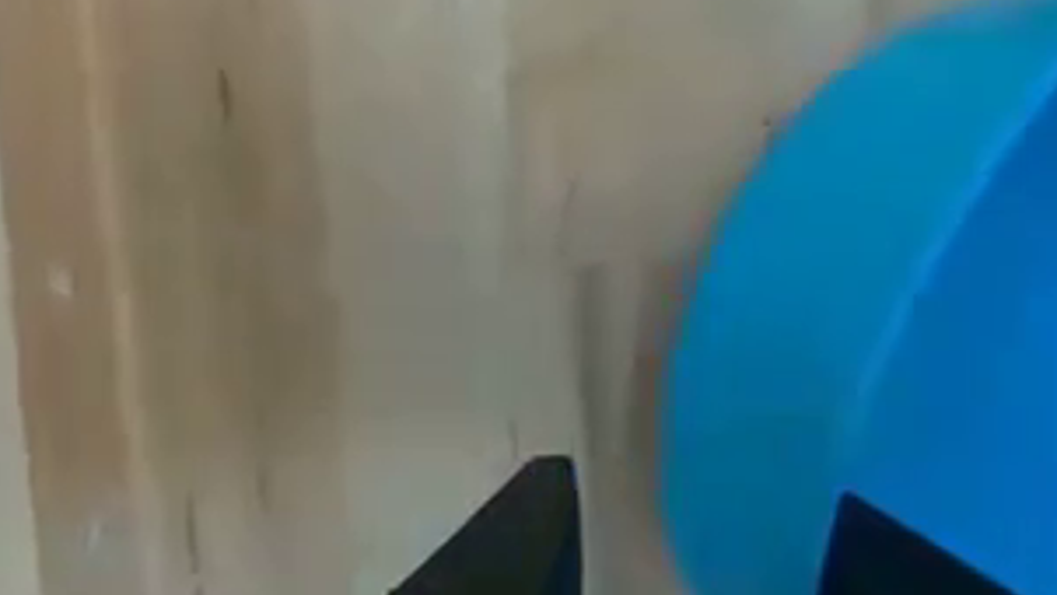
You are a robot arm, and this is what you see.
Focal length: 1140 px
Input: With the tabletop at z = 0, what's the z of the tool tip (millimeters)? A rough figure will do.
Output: 22 mm
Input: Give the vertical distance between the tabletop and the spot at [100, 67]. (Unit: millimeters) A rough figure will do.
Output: 0 mm
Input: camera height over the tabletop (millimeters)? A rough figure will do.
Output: 106 mm
